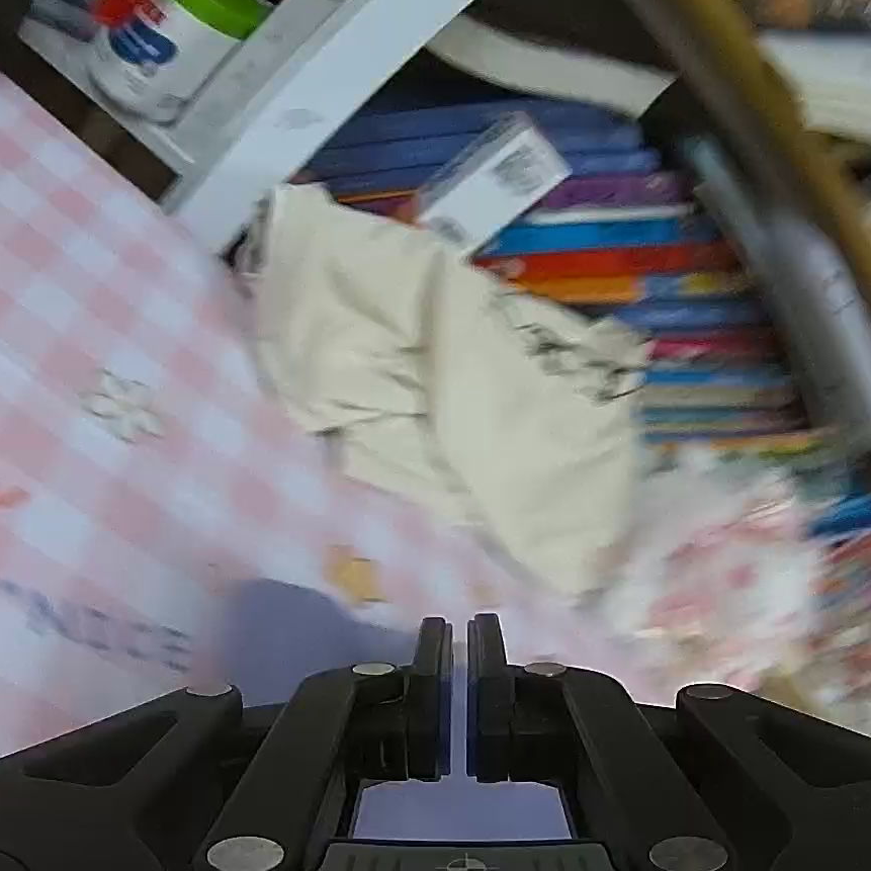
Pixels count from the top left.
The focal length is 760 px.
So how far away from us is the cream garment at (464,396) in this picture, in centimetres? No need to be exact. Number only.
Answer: 47
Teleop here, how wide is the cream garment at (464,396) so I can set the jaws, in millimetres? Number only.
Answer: 145
